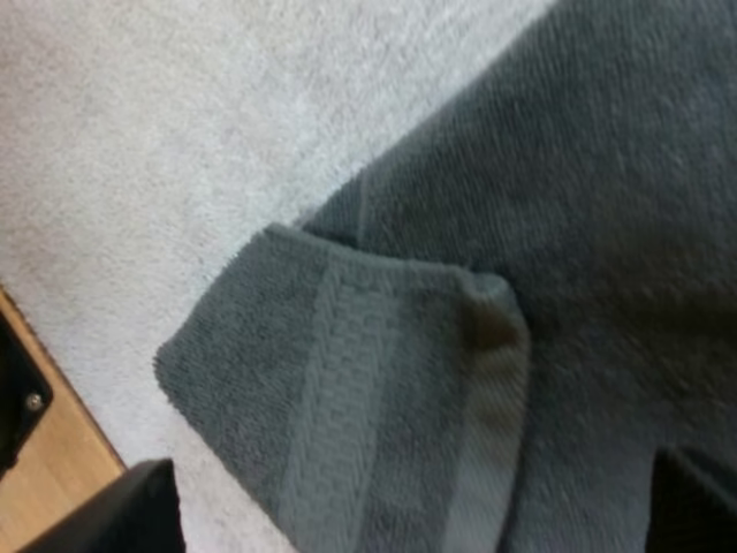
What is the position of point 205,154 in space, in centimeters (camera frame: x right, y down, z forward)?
(-8.1, -6.3, 33.3)

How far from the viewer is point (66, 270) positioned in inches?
15.20

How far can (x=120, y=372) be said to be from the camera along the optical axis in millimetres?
371

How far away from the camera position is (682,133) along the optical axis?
8.97 inches

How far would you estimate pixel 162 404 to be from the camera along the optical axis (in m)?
0.36

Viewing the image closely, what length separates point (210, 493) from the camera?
34.9 centimetres

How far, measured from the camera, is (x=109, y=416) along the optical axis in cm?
37.6

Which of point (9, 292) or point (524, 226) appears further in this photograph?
point (9, 292)

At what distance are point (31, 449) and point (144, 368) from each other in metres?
0.10

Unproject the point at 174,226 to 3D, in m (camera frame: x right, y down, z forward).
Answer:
(-0.100, -0.030, 0.346)

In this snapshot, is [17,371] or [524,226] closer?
[524,226]

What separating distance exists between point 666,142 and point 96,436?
312 millimetres

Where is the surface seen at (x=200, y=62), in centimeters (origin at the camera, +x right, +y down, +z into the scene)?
(-8.3, -10.6, 33.2)

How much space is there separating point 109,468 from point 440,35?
273 mm

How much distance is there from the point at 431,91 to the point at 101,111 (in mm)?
184

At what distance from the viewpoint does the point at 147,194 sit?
1.162ft

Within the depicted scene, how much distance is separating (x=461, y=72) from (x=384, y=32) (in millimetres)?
40

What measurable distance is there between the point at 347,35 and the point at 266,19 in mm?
43

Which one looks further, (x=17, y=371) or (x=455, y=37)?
(x=17, y=371)

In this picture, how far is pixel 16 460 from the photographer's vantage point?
40.4cm

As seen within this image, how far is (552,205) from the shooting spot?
0.803 feet
